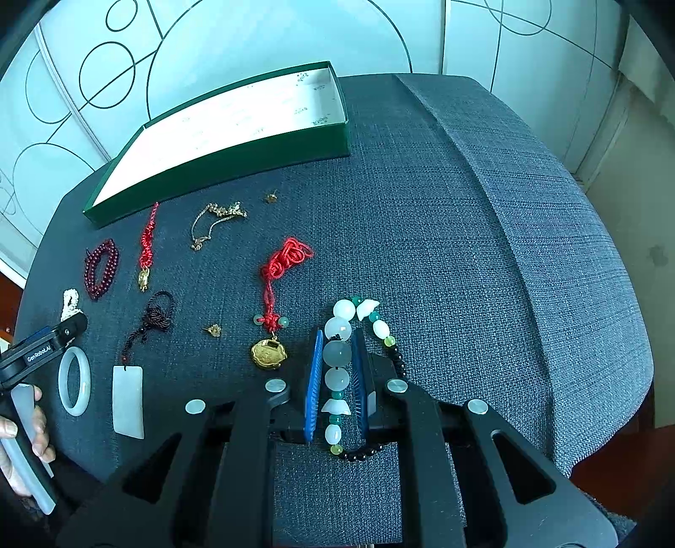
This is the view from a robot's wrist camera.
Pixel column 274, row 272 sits 15.2 cm from the camera.
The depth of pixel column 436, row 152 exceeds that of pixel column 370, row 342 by 6.9 cm.
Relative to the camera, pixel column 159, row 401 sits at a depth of 12.7 cm.
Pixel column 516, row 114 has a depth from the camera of 24.3 cm.
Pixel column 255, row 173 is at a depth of 21.5 cm.
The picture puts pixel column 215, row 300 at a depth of 15.8 cm.
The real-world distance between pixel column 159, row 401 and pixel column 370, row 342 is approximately 14.5 cm.
